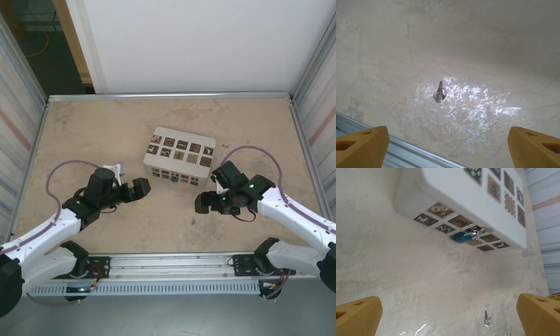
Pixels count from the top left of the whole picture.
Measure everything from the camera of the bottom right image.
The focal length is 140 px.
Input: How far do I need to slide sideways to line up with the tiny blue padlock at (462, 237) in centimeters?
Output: 2.5 cm right
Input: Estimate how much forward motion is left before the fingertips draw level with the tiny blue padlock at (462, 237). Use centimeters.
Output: 14.8 cm
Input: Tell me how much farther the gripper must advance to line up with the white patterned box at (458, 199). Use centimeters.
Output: 9.5 cm
